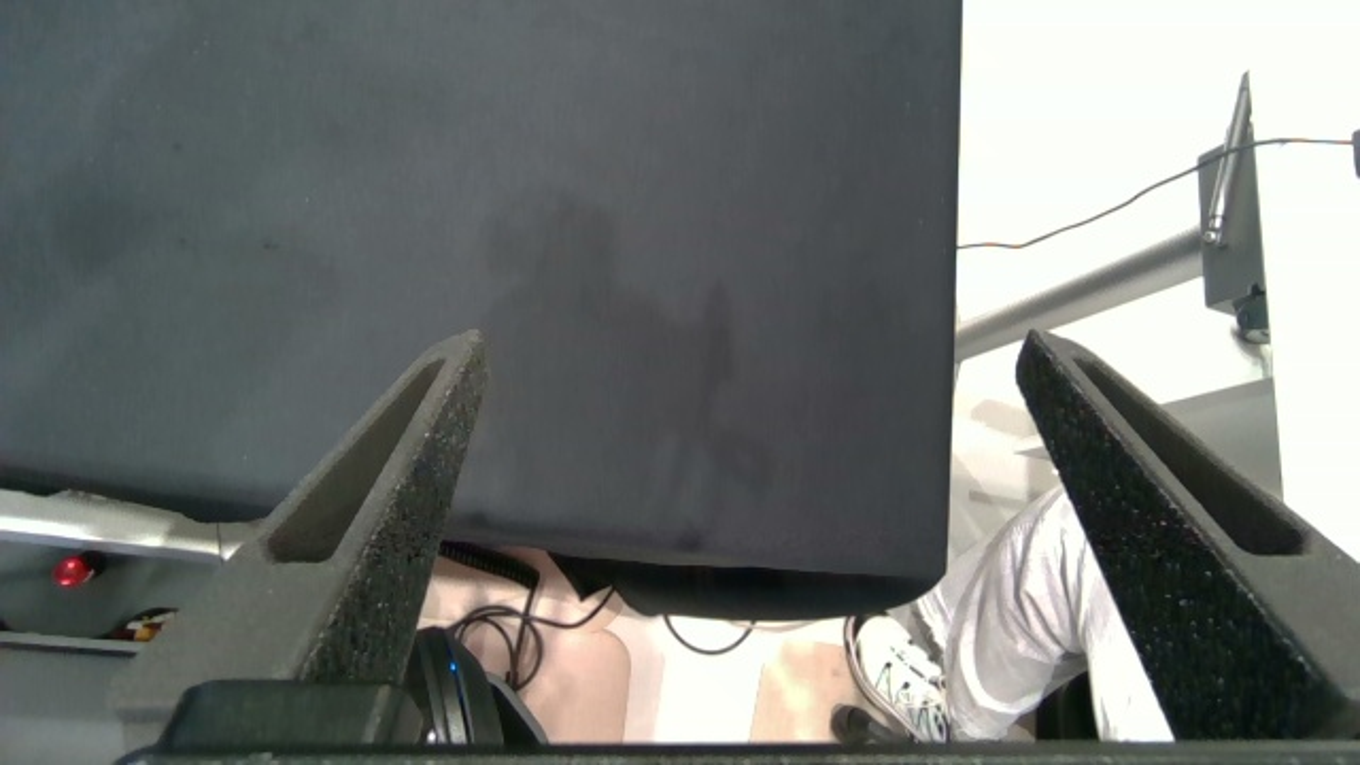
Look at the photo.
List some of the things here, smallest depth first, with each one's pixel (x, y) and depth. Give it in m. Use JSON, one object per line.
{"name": "grey metal bracket", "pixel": [1229, 198], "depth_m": 0.614}
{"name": "red button", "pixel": [77, 570], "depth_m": 0.667}
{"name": "black cable", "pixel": [485, 615], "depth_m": 0.965}
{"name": "white sneaker", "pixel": [889, 666], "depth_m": 1.046}

